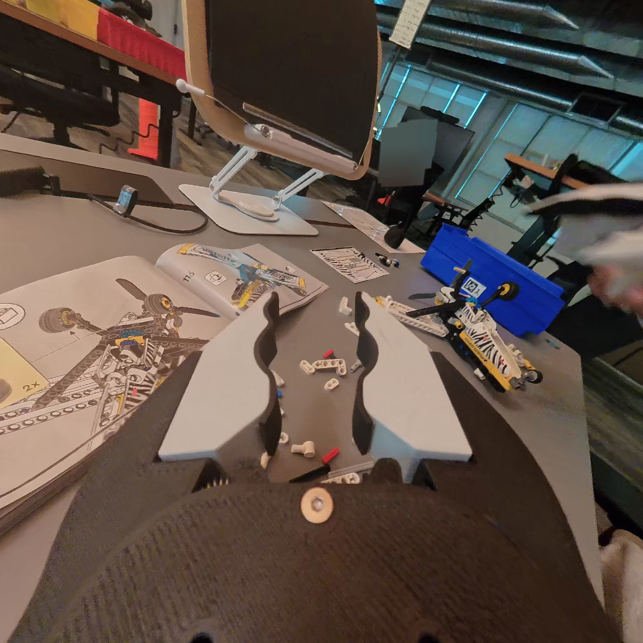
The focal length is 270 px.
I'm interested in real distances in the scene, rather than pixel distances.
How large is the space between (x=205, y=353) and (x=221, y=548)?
5.9 centimetres

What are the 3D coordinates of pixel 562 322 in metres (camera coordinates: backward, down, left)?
(-2.282, 0.007, -2.041)

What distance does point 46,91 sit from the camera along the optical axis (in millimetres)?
1279

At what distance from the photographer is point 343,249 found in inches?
21.63

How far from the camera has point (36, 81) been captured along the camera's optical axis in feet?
4.164

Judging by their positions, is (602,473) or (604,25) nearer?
(602,473)

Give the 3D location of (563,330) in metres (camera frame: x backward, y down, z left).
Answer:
(-2.266, 0.072, -2.030)

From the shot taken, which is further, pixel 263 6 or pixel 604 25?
pixel 604 25

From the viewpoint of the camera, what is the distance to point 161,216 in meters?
0.358

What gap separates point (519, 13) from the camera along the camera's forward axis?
11.258 feet

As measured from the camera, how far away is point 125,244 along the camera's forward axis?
0.931ft

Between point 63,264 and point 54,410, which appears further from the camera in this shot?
point 63,264

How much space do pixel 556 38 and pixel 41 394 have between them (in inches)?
229.91

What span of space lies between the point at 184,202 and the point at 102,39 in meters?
1.315

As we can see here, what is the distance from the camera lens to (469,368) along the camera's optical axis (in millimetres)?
373

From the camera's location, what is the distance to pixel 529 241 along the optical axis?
1.556 m

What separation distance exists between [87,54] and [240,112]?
1.508 m

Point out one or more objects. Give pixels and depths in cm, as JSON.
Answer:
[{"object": "open instruction booklet", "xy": [104, 330], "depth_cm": 17.8}, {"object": "white stand", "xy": [250, 209], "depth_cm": 48.0}, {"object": "blue bin", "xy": [487, 271], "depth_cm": 56.7}, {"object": "plane model", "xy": [477, 330], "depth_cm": 36.3}, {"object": "grey table", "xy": [86, 226], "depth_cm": 28.0}]
